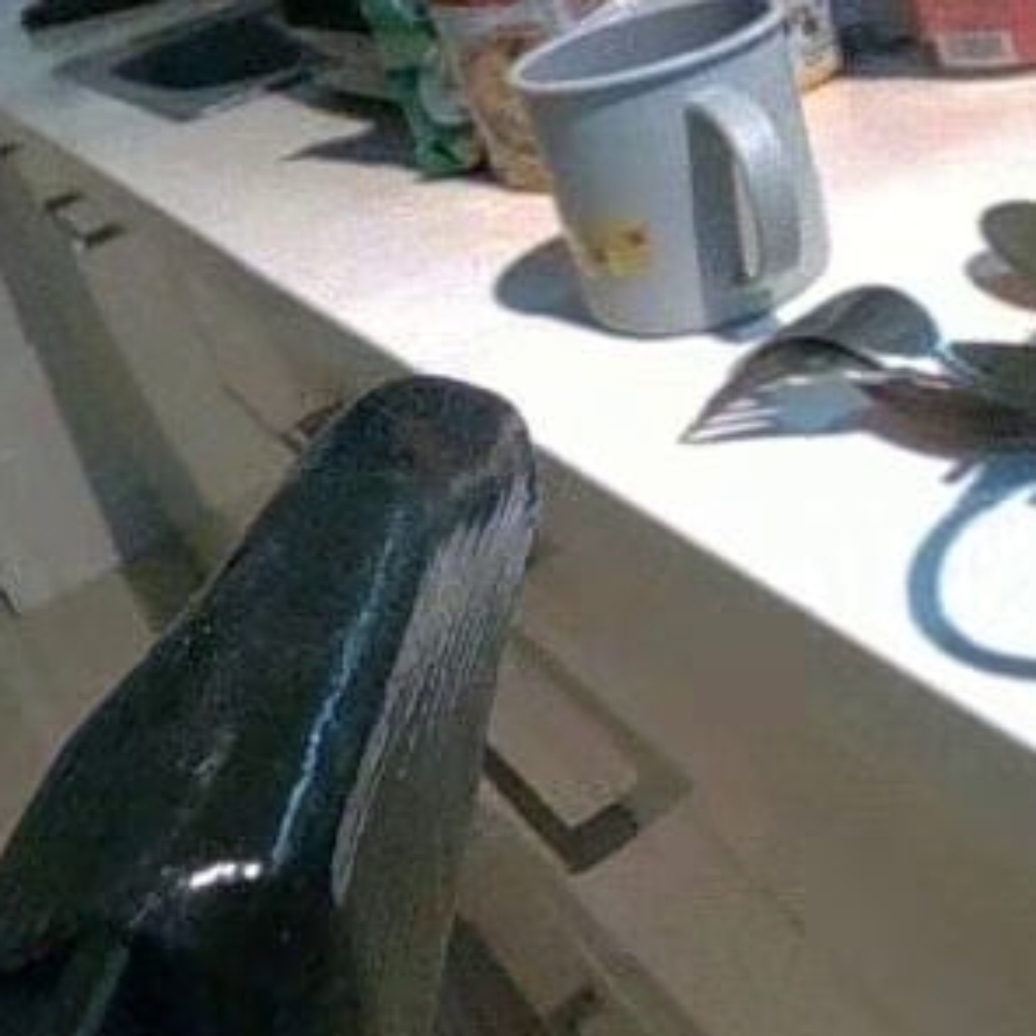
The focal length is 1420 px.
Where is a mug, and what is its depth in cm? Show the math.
Location: (666, 106)
Edge pixels: (558, 207), (803, 125)
Span in the image = √((803 − 558)² + (207 − 125)²) = 258 px
Physical span ≈ 7.4 cm
Depth = focal length × physical span ÷ span in the image = 1420 × 7.4 ÷ 258 = 40.7 cm
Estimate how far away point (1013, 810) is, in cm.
24.4
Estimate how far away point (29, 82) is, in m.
1.216
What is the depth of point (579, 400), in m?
0.395
